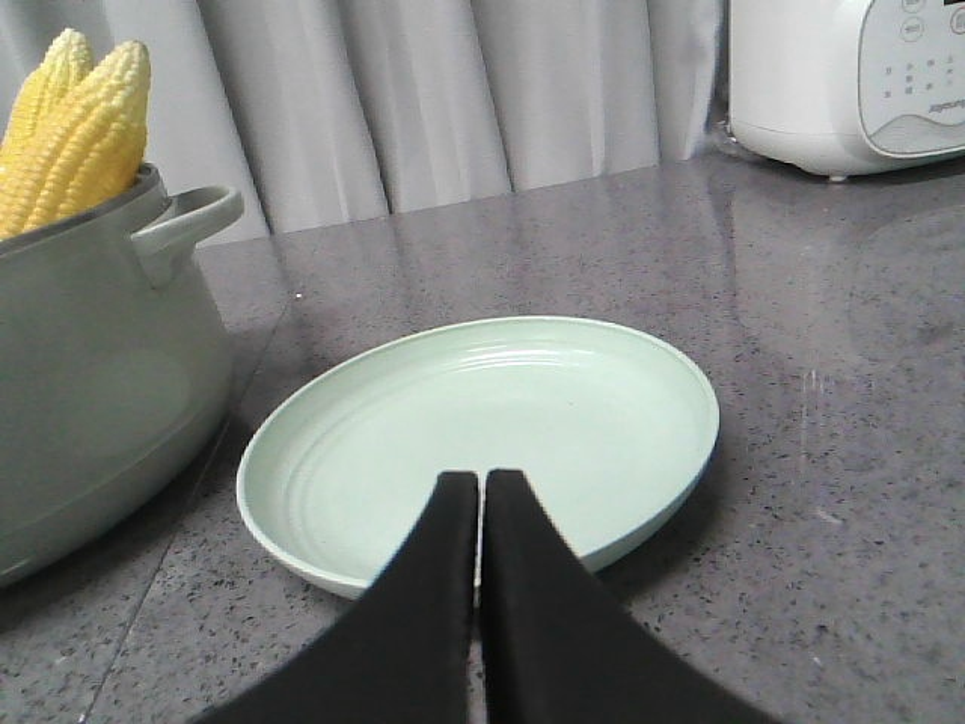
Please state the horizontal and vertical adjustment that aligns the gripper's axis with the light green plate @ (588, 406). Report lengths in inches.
Shift 2 inches to the right and 3 inches down.
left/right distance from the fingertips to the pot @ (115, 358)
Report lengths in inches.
Should be 6 inches to the left.
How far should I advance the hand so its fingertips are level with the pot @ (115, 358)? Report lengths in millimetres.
Still 182 millimetres.
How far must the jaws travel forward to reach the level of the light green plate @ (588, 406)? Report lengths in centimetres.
Looks like 21 centimetres.
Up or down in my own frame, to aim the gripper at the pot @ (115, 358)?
In the tool frame, the vertical direction toward the pot @ (115, 358) is down.
